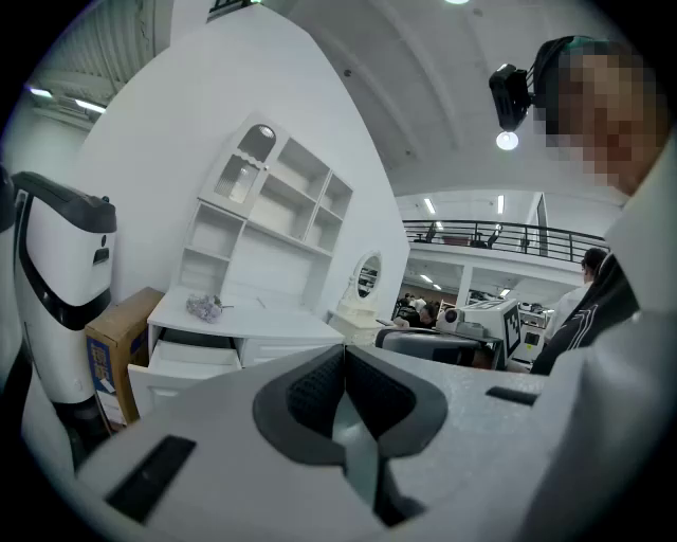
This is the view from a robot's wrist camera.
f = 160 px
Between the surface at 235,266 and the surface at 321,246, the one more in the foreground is the surface at 235,266.
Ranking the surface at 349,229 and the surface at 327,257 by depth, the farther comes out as the surface at 349,229.
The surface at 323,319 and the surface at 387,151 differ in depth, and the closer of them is the surface at 323,319.
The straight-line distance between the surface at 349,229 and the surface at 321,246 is 0.5 metres.
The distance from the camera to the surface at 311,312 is 1.3 metres.
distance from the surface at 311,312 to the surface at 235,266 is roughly 0.7 metres
